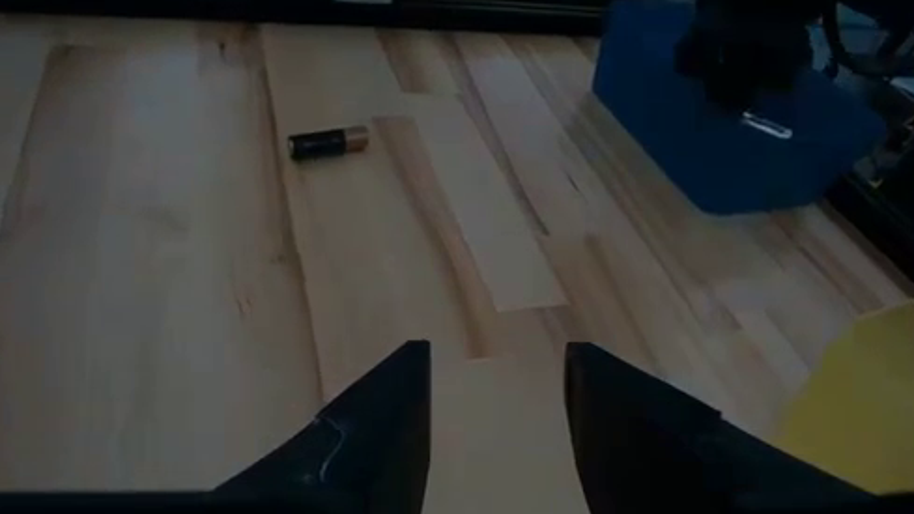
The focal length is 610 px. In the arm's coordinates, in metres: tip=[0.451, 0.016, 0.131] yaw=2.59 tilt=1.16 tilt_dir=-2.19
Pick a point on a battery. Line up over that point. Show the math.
Battery: at (324, 144)
Where the gripper would land: below the image
Gap right in the image ≈ -0.061 m
Gap up in the image ≈ 0.243 m
Image right, in the arm's axes = (cos(yaw), sin(yaw)) = (cos(2.59), sin(2.59)) = (-0.852, 0.524)
Image up, in the arm's axes = (-sin(yaw), cos(yaw)) = (-0.524, -0.852)
Move = gap right · image right + gap up · image up = -0.061 · (-0.852, 0.524) + 0.243 · (-0.524, -0.852) = (-0.075, -0.239) m
New position = tip + move = (0.451, 0.016) + (-0.075, -0.239) = (0.376, -0.223) m
Length of the move = √((-0.075)² + (-0.239)²) = 0.250 m
Lined up already (within 0.02 m)? 0.250 ≥ 0.02, so no
